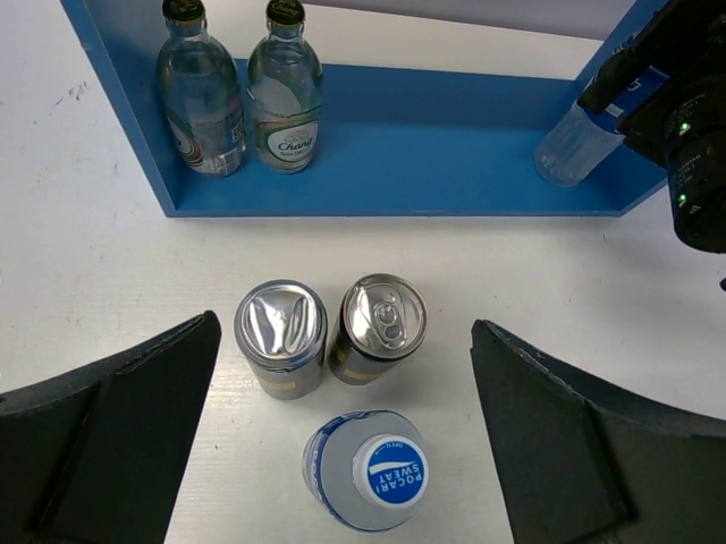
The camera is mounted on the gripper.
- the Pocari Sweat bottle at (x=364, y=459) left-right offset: right by 0.8 cm
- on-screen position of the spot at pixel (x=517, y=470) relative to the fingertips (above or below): below
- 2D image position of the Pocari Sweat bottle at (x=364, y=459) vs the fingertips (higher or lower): lower
